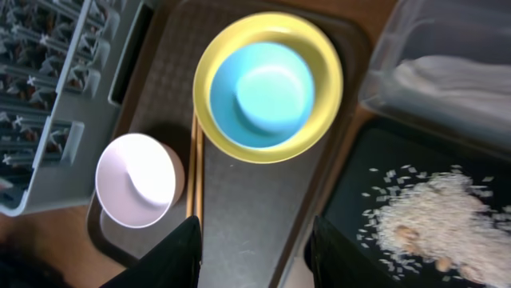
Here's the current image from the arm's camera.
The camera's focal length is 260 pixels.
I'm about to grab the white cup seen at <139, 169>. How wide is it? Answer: 11.3 centimetres
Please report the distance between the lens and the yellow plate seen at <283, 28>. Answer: 32.4 centimetres
